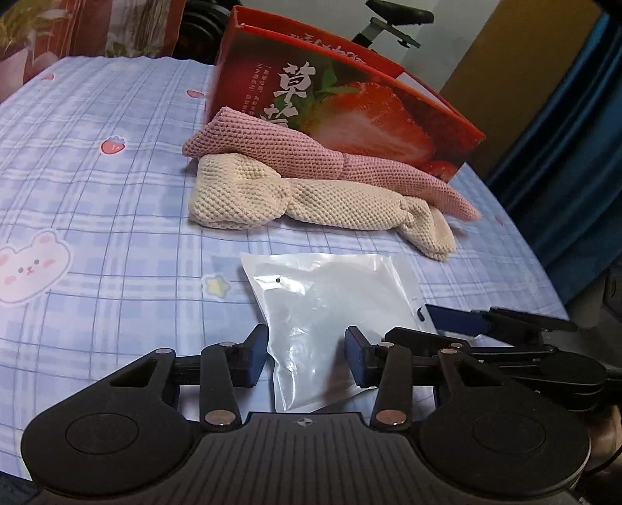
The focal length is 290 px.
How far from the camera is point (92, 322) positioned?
0.130m

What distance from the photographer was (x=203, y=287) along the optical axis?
0.172m

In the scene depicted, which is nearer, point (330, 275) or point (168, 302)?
point (168, 302)

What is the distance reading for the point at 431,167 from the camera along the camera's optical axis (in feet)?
1.030

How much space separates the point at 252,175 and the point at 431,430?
211 mm

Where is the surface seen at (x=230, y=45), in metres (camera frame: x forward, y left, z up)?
(0.168, 0.056, 0.163)

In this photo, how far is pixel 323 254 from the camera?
218 millimetres

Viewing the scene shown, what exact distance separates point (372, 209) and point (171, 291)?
0.179m

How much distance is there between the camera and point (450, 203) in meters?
0.307

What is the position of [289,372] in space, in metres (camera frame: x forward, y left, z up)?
(0.147, 0.008, -0.059)

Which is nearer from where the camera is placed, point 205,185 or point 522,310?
point 205,185

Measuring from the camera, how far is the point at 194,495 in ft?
0.117

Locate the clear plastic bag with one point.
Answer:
[323,311]

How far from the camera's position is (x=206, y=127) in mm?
196

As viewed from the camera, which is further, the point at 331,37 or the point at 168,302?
the point at 331,37

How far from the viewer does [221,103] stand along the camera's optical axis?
0.208 meters

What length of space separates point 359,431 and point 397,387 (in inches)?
0.85

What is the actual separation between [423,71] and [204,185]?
1125 mm
